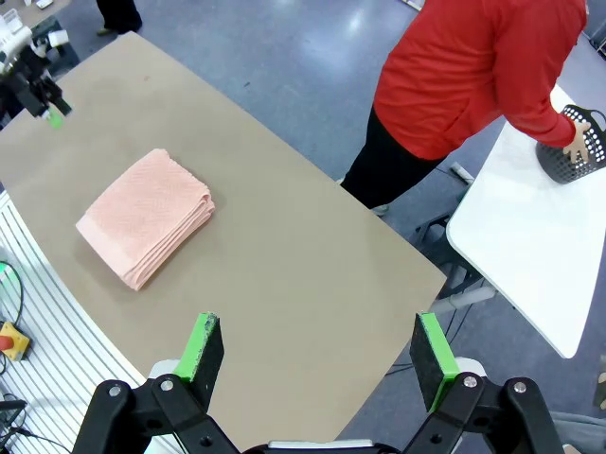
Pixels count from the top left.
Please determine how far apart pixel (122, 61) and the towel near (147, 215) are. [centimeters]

56.3 centimeters

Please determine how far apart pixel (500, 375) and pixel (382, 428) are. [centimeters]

74.6 centimeters

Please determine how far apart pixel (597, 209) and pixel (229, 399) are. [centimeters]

139.4 centimeters

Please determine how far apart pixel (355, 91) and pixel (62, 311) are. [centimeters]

199.2 centimeters

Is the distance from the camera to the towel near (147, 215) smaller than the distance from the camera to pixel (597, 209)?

yes

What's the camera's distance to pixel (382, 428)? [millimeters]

1490 millimeters

